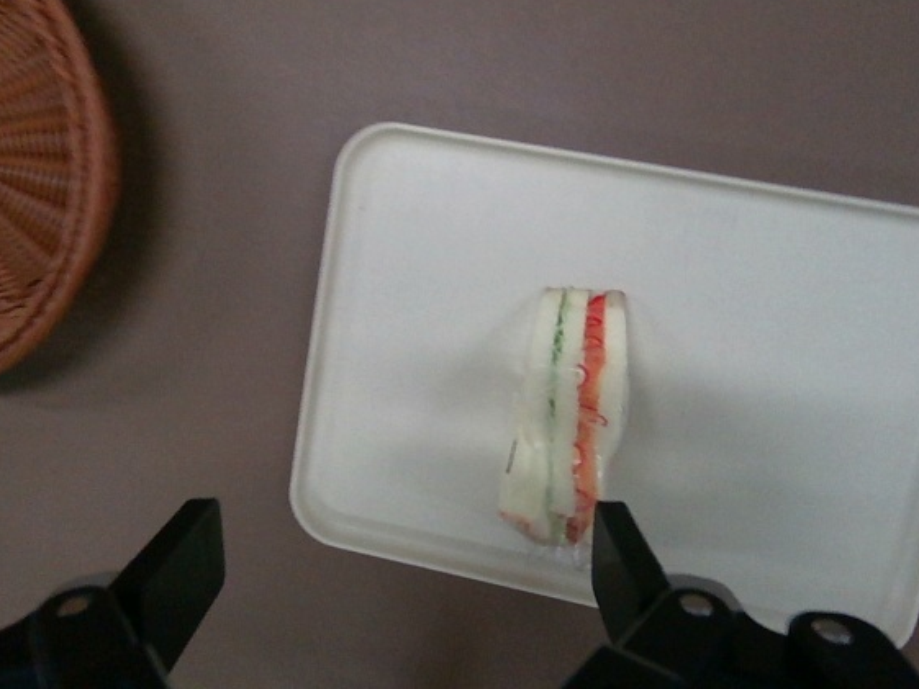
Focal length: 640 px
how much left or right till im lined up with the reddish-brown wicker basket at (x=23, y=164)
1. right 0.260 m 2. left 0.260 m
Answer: 2
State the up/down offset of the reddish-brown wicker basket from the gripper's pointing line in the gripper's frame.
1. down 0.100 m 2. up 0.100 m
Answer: 2
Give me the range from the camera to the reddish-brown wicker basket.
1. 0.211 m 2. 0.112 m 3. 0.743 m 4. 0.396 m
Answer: 4
